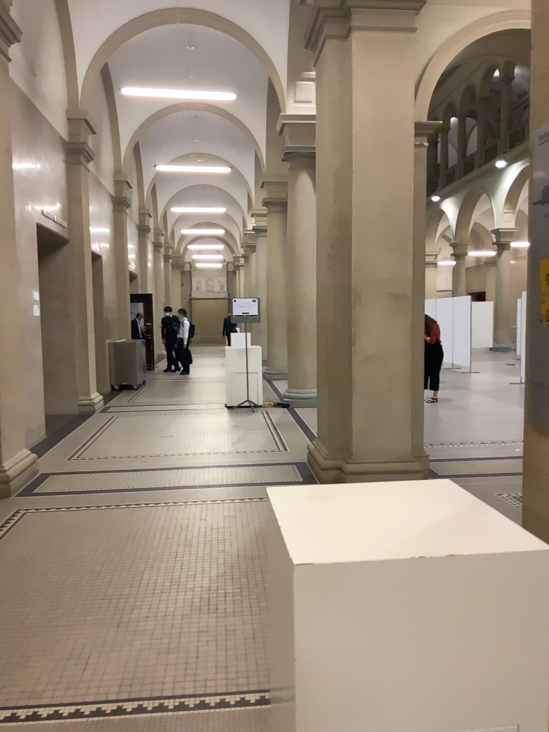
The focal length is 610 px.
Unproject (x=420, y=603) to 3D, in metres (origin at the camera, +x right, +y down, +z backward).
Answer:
(0.33, 0.55, -1.35)

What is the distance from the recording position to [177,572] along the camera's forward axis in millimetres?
3572

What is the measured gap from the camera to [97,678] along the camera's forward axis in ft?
8.40

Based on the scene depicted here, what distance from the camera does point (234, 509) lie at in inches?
185

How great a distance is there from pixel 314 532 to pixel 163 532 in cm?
296

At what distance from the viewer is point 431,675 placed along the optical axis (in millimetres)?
1368

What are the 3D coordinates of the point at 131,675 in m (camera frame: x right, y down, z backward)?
(-0.60, 1.35, -2.58)

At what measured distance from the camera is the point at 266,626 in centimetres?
170

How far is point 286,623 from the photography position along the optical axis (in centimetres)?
160

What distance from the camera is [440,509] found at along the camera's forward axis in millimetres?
1646

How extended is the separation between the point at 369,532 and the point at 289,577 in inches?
9.2

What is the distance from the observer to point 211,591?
332 centimetres

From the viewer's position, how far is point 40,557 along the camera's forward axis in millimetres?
3812

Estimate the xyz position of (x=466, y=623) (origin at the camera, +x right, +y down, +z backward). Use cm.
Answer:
(43, 60, -137)
